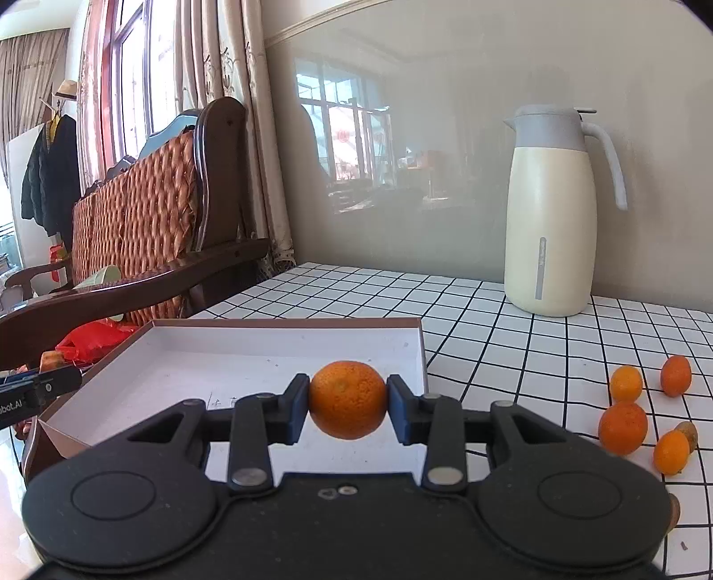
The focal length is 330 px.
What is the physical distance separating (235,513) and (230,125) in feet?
2.418

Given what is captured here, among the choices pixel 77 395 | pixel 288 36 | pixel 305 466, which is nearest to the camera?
pixel 305 466

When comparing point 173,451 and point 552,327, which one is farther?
point 552,327

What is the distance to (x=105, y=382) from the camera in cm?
27.9

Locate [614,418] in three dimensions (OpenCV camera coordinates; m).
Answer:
(0.185, 0.080, 0.166)

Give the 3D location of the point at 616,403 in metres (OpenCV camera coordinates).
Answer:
(0.195, 0.073, 0.176)

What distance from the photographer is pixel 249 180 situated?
68.1 centimetres

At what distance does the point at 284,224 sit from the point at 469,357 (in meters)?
0.531

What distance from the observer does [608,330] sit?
317 mm

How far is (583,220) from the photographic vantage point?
0.320m

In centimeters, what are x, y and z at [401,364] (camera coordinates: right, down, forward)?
(5.1, 6.0, 31.8)

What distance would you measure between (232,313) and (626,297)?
24.82 inches

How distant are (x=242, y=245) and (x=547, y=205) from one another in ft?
1.793

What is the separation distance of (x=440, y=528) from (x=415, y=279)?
0.517m

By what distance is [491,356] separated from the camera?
31.8 centimetres

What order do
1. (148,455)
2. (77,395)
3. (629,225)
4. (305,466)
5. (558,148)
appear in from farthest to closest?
(629,225) > (558,148) > (77,395) > (305,466) > (148,455)

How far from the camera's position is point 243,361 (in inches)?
13.76

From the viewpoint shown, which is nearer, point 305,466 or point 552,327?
point 305,466

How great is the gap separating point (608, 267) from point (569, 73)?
0.310 m

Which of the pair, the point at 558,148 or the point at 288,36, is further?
the point at 288,36

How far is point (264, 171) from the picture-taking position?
2.190ft

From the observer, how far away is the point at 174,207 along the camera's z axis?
63.8 centimetres

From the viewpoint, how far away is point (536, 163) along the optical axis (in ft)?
1.067
